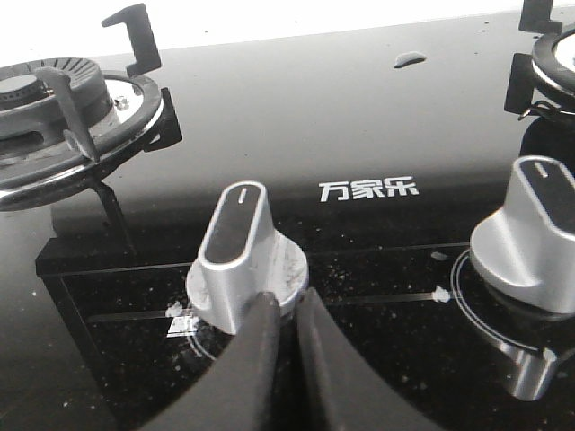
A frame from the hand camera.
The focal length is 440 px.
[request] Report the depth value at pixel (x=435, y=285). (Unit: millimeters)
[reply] 165 millimeters
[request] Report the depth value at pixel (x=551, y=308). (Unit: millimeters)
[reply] 137 millimeters
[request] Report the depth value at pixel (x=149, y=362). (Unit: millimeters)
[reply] 153 millimeters
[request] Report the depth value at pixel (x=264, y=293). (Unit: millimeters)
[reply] 111 millimeters
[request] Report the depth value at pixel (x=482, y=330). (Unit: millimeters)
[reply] 147 millimeters
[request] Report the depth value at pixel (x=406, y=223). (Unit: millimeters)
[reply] 195 millimeters
